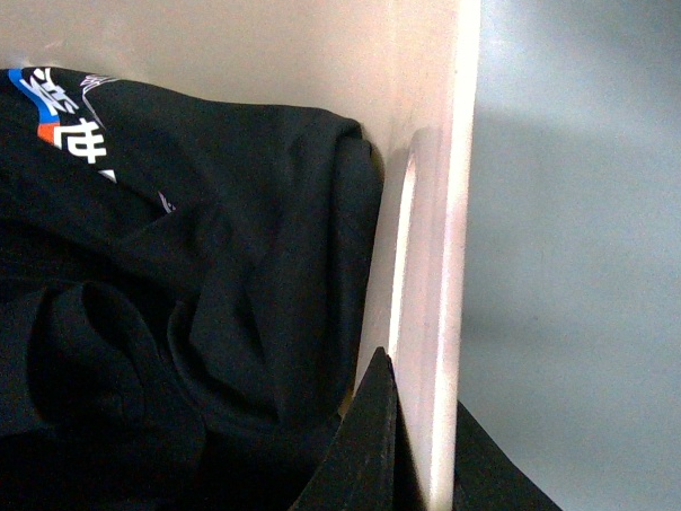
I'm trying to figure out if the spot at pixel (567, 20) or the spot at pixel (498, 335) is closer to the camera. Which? The spot at pixel (498, 335).
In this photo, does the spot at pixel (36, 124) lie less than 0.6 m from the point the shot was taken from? Yes.
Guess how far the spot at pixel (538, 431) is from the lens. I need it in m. 0.314 m.
